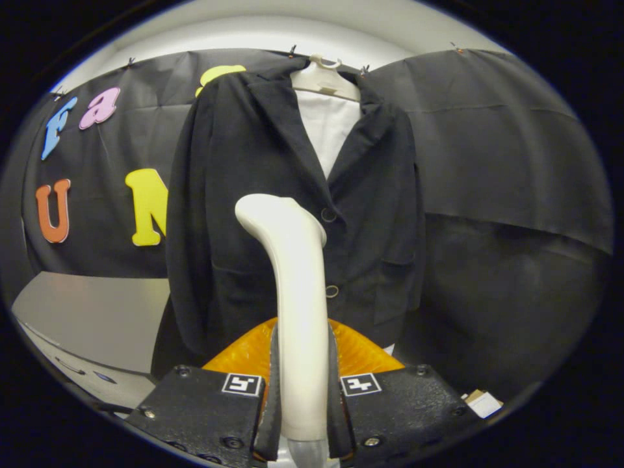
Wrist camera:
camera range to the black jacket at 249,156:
8.8 inches
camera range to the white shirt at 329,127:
10.5 inches
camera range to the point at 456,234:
18.5 inches
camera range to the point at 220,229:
9.0 inches
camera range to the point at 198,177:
9.3 inches
